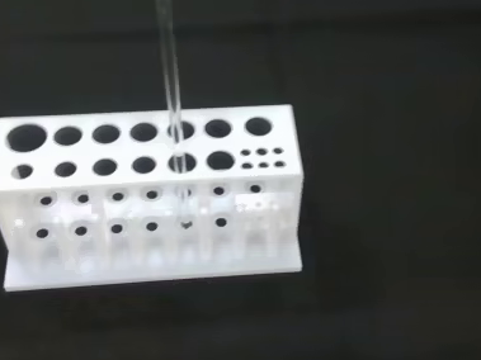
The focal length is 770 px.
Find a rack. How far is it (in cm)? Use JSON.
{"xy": [141, 200], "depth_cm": 58.7}
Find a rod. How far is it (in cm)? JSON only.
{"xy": [168, 72], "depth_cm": 52.2}
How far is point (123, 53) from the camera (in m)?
0.775
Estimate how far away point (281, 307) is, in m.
0.598
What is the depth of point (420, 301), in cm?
60.5
